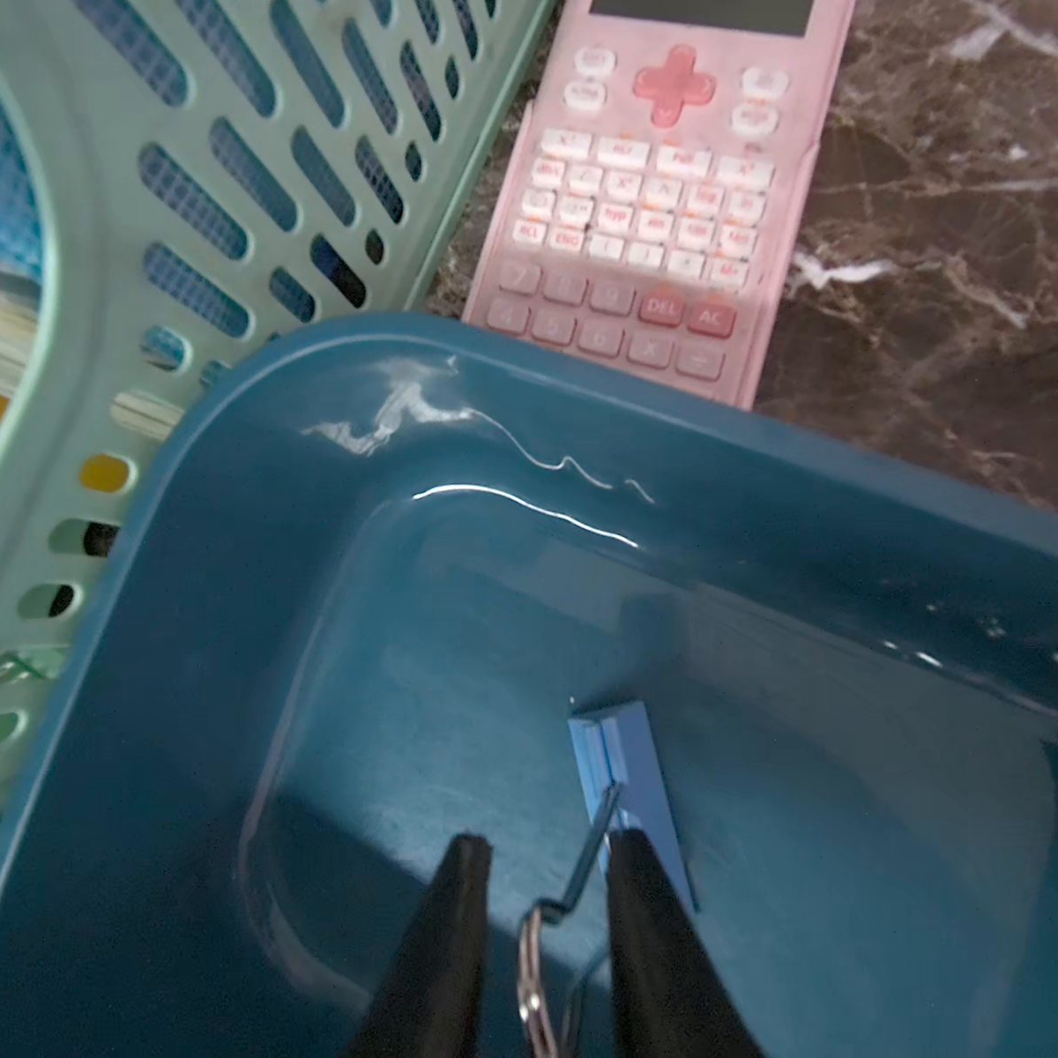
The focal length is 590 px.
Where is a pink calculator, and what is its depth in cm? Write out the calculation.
Position in the image: (636, 255)
Opposite edges: (520, 131), (802, 205)
Size in pixels = √((802 - 520)² + (205 - 131)²) = 292 px
Real size ≈ 8.0 cm
Distance = focal length · real size / size in pixels = 590 · 8.0 / 292 = 16.2 cm
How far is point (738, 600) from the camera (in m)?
0.154
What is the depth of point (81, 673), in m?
0.110
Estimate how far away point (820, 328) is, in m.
0.161
